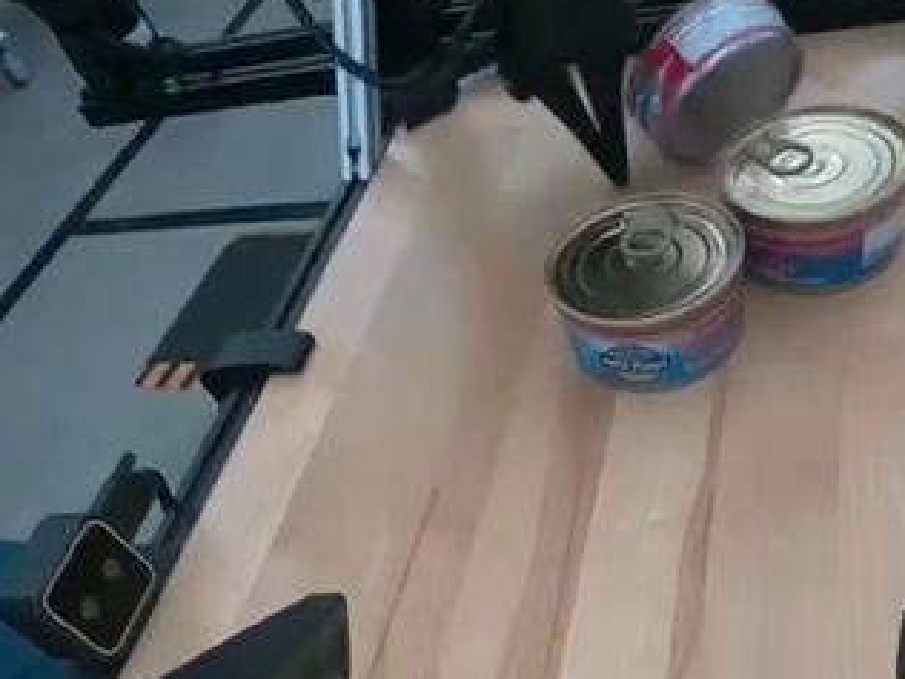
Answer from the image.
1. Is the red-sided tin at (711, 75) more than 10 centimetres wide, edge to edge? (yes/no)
no
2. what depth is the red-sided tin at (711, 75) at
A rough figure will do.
42 centimetres
